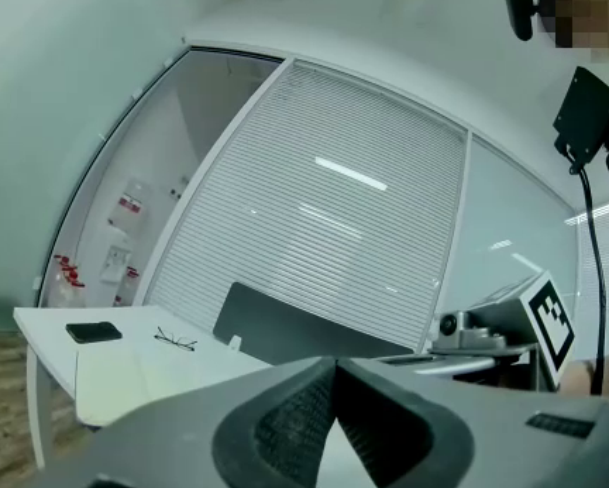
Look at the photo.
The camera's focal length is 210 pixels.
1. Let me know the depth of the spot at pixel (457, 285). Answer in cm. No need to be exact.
Approx. 84 cm.
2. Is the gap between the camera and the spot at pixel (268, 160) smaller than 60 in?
Yes.
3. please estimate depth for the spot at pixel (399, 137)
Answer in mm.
Approx. 1028 mm.
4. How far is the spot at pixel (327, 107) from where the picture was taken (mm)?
Approx. 1074 mm.
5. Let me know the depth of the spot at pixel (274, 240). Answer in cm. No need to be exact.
Approx. 91 cm.
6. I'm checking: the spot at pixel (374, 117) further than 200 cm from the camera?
No.
